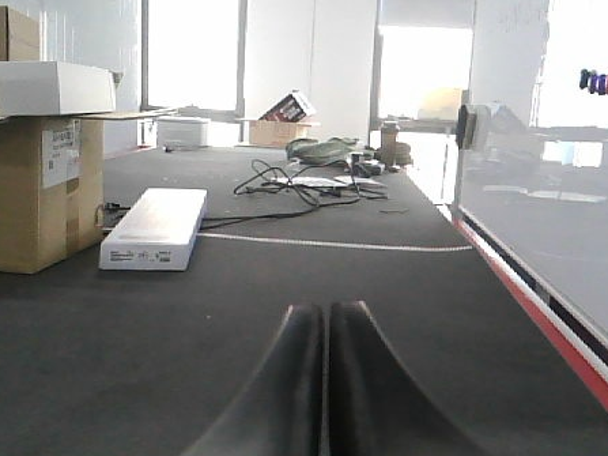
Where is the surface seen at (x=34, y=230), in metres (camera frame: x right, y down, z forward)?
(-0.408, 0.003, 1.044)

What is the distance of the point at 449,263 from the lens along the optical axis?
1.243 m

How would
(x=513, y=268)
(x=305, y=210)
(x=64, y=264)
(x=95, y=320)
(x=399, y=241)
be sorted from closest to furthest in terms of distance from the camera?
(x=95, y=320), (x=64, y=264), (x=513, y=268), (x=399, y=241), (x=305, y=210)

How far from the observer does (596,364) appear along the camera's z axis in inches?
32.78

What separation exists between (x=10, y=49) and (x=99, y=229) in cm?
36.0

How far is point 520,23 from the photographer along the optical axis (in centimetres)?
126.8

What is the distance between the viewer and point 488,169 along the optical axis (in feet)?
4.825

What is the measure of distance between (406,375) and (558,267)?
3.217ft

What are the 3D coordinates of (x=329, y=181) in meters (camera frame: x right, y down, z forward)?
(0.088, -0.156, 2.267)

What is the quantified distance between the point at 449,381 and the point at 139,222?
2.287 feet

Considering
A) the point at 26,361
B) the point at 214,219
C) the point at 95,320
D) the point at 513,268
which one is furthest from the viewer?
the point at 214,219

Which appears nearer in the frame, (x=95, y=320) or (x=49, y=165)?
(x=95, y=320)

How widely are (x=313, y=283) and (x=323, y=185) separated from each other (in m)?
1.072

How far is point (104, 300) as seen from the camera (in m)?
0.960

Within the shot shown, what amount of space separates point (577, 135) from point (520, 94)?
32.8 cm

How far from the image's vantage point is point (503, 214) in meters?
1.336

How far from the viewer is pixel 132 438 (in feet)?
1.977

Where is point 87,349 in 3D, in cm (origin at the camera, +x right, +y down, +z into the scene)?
(-24.6, 13.8, 79.3)

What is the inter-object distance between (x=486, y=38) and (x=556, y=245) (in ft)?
2.378

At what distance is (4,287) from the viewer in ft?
3.260

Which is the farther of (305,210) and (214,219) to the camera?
(305,210)

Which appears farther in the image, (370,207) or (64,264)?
(370,207)

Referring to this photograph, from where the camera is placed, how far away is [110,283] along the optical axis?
3.406ft
